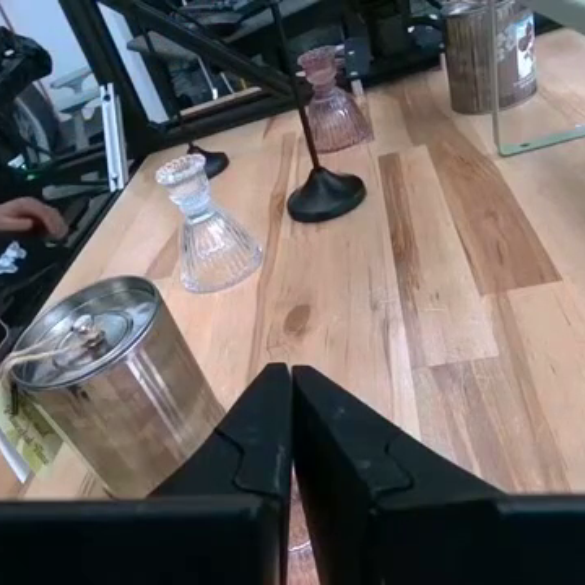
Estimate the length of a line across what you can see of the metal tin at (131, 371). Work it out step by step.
Actual size ≈ 6.6 cm
Edges: (63, 432), (178, 331)
Apparent size = √((178 - 63)² + (432 - 331)²) = 153 px
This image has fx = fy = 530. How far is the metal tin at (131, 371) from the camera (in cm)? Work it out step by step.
Distance from the camera = focal length × actual size / apparent size = 530 × 6.6 / 153 = 22.9 cm
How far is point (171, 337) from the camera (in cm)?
24.1
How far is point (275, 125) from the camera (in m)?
0.660
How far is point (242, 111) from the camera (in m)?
0.718
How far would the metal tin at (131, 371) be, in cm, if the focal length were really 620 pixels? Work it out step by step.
Distance from the camera = focal length × actual size / apparent size = 620 × 6.6 / 153 = 26.7 cm
